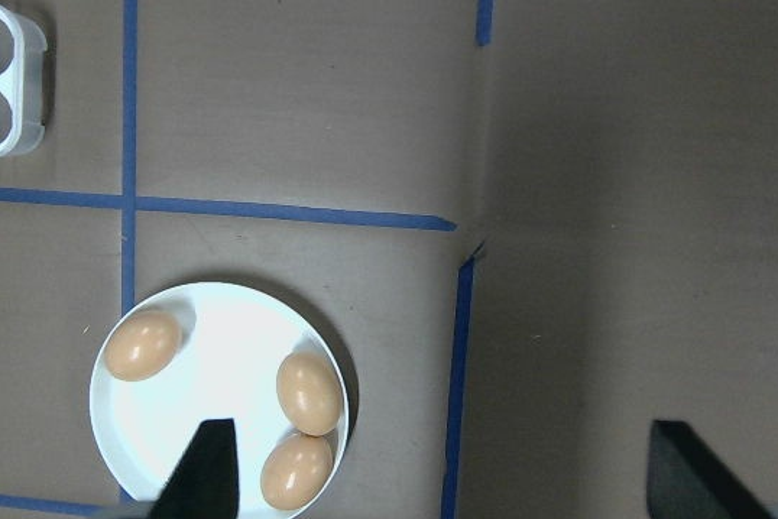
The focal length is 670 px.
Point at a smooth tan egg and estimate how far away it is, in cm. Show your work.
Pixel: (308, 389)
Edge pixels: (309, 353), (309, 434)
Size in the image = 434 - 353 = 81 px
Physical size ~ 5.3 cm
Distance from the camera = focal length * physical size / size in the image = 670 * 5.3 / 81 = 43.8 cm
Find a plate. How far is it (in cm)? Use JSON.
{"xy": [242, 331], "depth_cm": 46.9}
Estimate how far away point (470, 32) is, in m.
0.43
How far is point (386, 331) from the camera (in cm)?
46.4
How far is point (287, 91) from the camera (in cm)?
44.9
